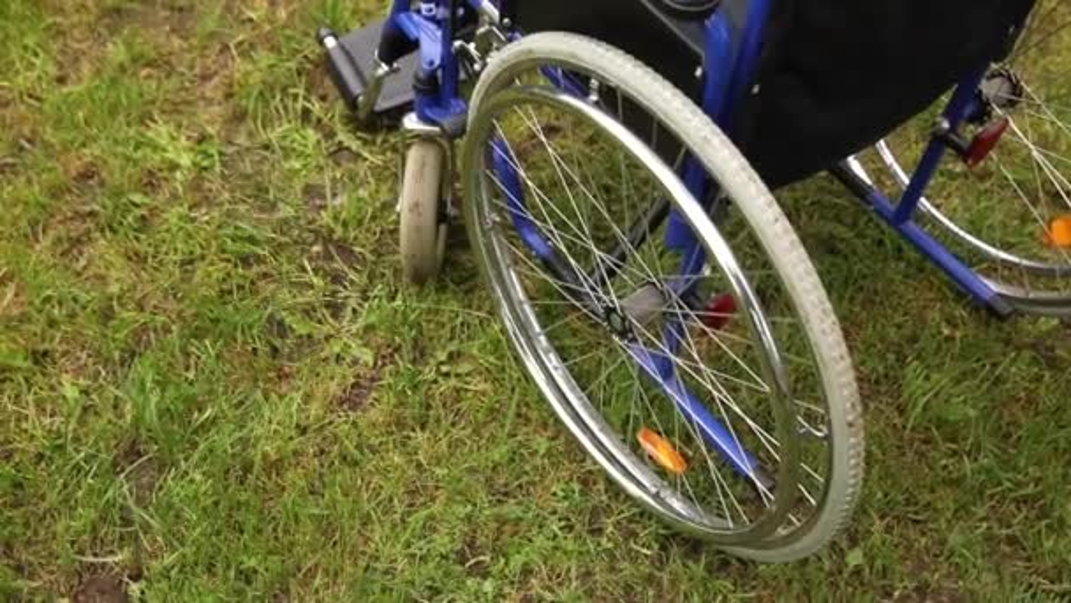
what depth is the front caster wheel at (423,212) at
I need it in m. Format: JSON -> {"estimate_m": 2.31}
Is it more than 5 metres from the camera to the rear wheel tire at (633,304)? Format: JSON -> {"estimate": false}
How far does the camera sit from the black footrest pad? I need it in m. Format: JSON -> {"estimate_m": 2.55}
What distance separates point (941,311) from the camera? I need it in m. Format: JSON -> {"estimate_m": 2.41}
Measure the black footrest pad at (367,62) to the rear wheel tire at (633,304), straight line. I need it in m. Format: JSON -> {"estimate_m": 0.66}
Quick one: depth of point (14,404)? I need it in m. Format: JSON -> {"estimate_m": 2.33}
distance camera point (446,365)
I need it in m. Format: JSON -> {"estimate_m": 2.37}
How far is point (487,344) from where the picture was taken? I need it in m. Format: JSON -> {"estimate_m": 2.37}
